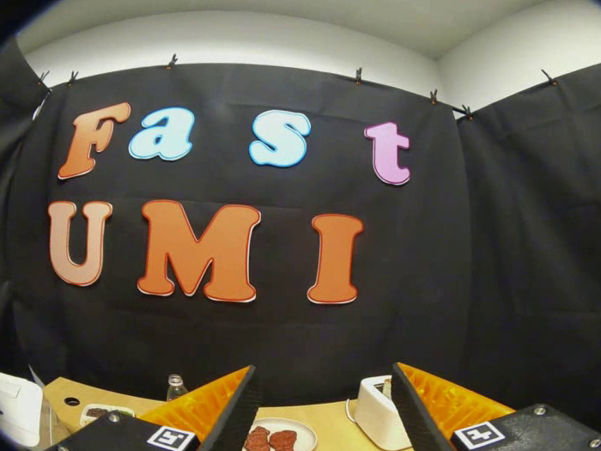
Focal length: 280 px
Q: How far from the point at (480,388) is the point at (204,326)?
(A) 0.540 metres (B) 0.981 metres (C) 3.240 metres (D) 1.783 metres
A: (B)
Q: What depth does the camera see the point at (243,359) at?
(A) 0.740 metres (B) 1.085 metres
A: (A)
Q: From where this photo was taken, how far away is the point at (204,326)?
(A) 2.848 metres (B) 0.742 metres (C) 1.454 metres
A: (B)
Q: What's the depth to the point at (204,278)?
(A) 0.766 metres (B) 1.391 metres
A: (A)
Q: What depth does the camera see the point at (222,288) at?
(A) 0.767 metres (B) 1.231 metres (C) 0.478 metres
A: (A)
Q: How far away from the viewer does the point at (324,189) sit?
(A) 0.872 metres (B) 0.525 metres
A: (A)
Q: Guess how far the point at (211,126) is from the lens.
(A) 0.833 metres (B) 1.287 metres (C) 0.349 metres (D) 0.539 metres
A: (A)
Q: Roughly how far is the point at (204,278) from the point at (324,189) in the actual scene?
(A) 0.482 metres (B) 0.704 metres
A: (A)
